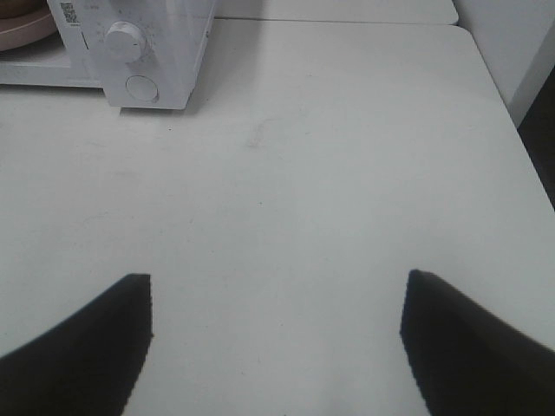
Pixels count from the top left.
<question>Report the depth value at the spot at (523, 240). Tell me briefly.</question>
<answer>From the lens, the spot at (523, 240) is about 428 mm away.</answer>
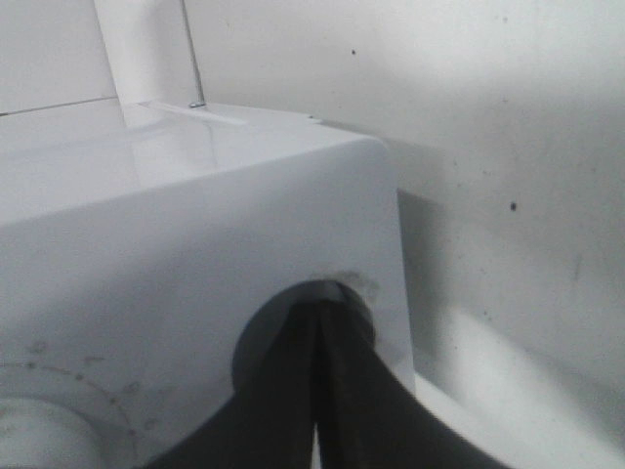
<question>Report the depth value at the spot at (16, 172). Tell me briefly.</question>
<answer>From the lens, the spot at (16, 172) is about 130 mm away.</answer>
